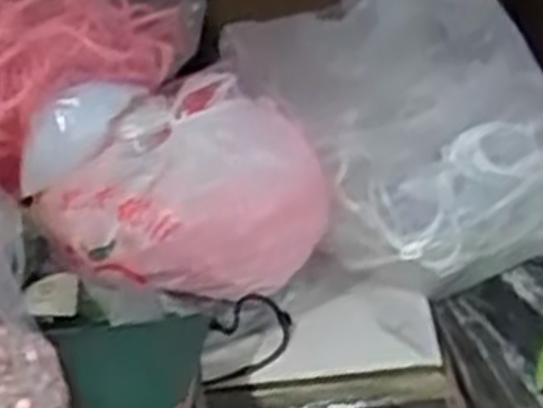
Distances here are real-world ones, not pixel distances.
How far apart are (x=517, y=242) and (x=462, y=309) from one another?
0.257 ft

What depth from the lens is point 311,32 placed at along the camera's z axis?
1.056m

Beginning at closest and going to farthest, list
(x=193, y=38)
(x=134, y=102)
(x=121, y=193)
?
(x=121, y=193), (x=134, y=102), (x=193, y=38)

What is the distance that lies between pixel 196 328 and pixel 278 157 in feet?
0.583

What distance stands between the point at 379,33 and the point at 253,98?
0.138 meters

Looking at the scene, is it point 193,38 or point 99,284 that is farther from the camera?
point 193,38

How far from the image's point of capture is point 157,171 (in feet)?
3.050

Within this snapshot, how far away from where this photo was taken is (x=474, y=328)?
98.9cm

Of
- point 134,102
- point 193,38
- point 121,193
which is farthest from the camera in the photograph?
point 193,38

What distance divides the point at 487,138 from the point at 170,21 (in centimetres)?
36.9

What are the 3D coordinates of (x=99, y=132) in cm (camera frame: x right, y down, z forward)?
(-15.3, -6.4, 96.6)

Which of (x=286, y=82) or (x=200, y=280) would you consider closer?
(x=200, y=280)

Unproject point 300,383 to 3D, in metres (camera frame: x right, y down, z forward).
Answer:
(0.024, 0.148, 0.902)

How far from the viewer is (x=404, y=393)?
0.901 metres

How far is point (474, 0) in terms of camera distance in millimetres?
1068

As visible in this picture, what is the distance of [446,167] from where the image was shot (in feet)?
3.289

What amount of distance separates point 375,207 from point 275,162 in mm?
107

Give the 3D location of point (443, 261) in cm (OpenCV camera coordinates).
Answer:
(15.3, 5.1, 99.1)

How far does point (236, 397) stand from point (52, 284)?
0.198 meters

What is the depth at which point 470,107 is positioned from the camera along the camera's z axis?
1.089 meters

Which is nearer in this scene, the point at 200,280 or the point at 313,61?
the point at 200,280

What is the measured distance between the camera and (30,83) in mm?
998

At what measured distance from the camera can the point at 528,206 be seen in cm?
100.9
